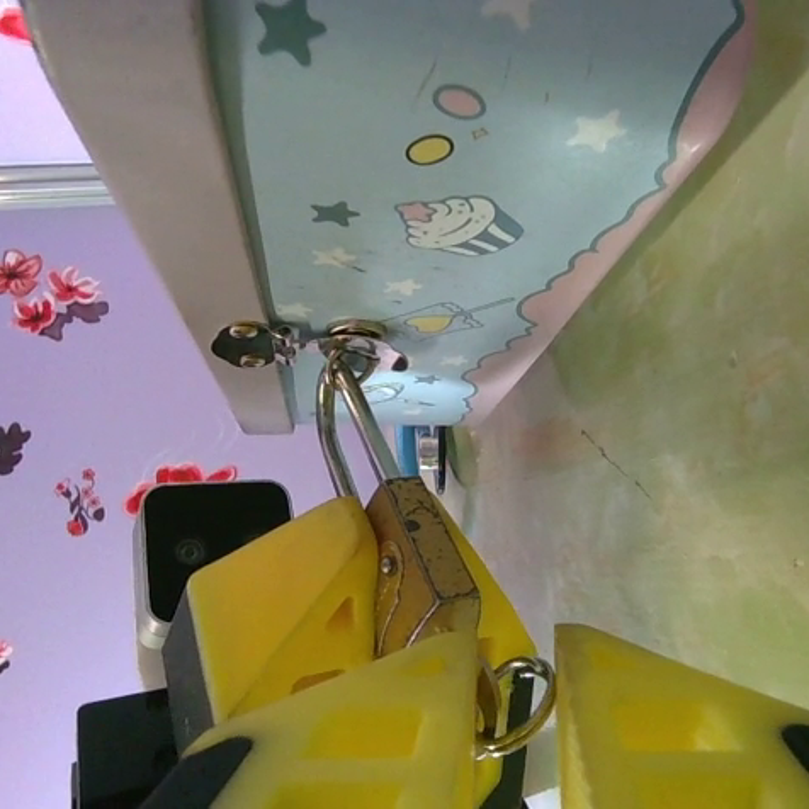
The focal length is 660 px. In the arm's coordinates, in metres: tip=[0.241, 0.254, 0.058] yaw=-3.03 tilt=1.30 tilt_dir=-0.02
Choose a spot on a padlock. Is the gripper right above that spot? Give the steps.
Padlock: at (418, 563)
Where the gripper would land: (806, 598)
Offset right in the image ≈ -0.015 m
Offset up in the image ≈ 0.010 m
Image right, in the arm's axes = (cos(yaw), sin(yaw)) = (cos(-3.03), sin(-3.03)) = (-0.994, -0.111)
Image up, in the arm's axes = (-sin(yaw), cos(yaw)) = (0.111, -0.994)
Move = offset right × image right + offset up × image up = -0.015 × (-0.994, -0.111) + 0.010 × (0.111, -0.994) = (0.016, -0.008) m
Target = tip + move = (0.241, 0.254) + (0.016, -0.008) = (0.257, 0.246) m
Distance to move = √(0.016² + (-0.008)²) = 0.018 m
Lined up (within 0.02 m)? 0.018 < 0.02, so yes
